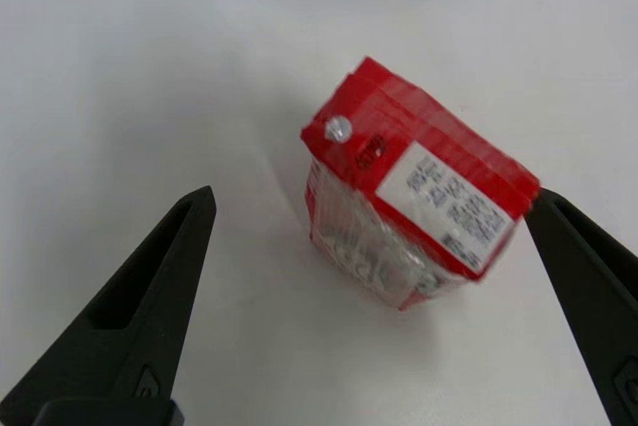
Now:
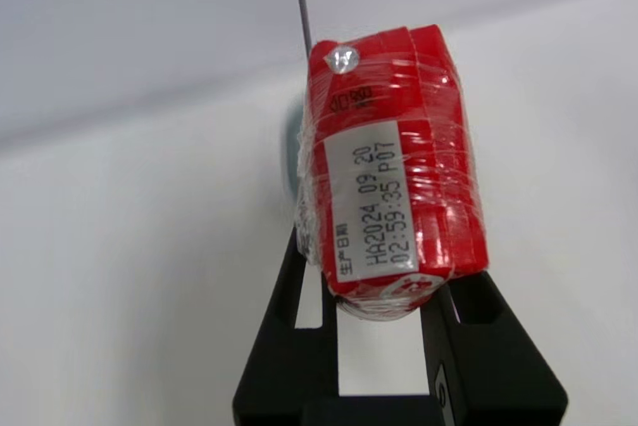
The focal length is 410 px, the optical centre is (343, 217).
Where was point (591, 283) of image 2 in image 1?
[627, 33]
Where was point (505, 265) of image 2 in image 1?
[519, 3]
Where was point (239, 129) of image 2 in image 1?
out of view
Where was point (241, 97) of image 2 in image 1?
out of view
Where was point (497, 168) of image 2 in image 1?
out of view
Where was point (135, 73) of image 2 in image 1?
out of view
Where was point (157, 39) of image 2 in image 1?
out of view
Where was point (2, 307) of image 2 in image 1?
out of view
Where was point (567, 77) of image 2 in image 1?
out of view
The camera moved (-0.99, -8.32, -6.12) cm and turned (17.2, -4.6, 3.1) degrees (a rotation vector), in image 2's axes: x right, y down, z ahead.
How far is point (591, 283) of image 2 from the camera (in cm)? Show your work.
Match in image 1: (627, 33)
Lens distortion: small
Corrected for the turn = (627, 33) rotated by (-17.2, 4.6, -3.1) degrees = (643, 146)
Disparity in y = 146 - 283 = -137 px
Pixels from centre = 146 - 217 = -71 px
Depth = (focal length * move down - pixels from centre * move ahead) / disparity = (410 * (-8.32) - (-71) * (-6.12)) / (-137) = (-3411.2 - 434.52) / (-137) = -3845.72 / (-137) = 28.1 cm
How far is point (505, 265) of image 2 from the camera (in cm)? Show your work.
Match in image 1: (519, 3)
Lens distortion: small
Corrected for the turn = (519, 3) rotated by (-17.2, 4.6, -3.1) degrees = (531, 128)
Disparity in y = 128 - 265 = -137 px
Pixels from centre = 128 - 217 = -89 px
Depth = (focal length * move down - pixels from centre * move ahead) / disparity = (410 * (-8.32) - (-89) * (-6.12)) / (-137) = (-3411.2 - 544.68) / (-137) = -3955.88 / (-137) = 28.9 cm
